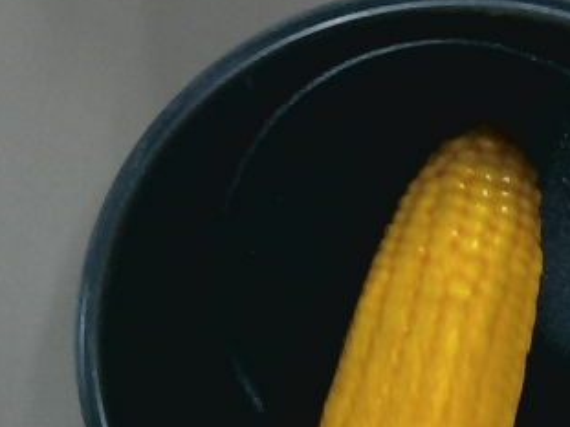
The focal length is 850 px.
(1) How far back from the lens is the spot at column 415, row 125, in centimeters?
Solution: Around 26.2 centimeters.
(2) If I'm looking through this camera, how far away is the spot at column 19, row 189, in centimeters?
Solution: Around 29.6 centimeters.
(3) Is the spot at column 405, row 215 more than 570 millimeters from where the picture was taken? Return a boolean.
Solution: False
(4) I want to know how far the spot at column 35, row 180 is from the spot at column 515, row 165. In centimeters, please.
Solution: Around 16.2 centimeters.
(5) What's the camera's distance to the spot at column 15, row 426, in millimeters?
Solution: Around 316 millimeters.
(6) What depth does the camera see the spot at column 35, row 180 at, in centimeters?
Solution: Around 29.4 centimeters.
